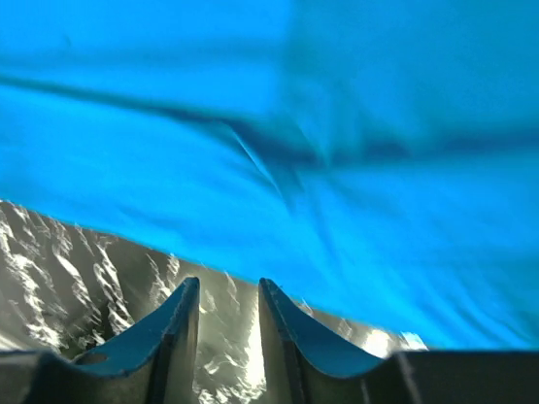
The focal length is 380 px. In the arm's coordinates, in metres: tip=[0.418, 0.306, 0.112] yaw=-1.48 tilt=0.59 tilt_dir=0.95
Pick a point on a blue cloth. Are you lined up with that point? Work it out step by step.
Blue cloth: pixel (337, 150)
Spot straight below the gripper: (297, 205)
Offset right in the image ≈ 0.019 m
Offset up in the image ≈ 0.035 m
Image right, in the arm's axes = (cos(yaw), sin(yaw)) = (cos(-1.48), sin(-1.48)) = (0.091, -0.996)
Image up, in the arm's axes = (-sin(yaw), cos(yaw)) = (0.996, 0.091)
Move = offset right * image right + offset up * image up = 0.019 * (0.091, -0.996) + 0.035 * (0.996, 0.091) = (0.037, -0.016) m
New position = tip + move = (0.418, 0.306) + (0.037, -0.016) = (0.455, 0.290) m
Distance to move = sqrt(0.037^2 + (-0.016)^2) = 0.040 m
Lined up (within 0.02 m)? 0.040 >= 0.02, so no
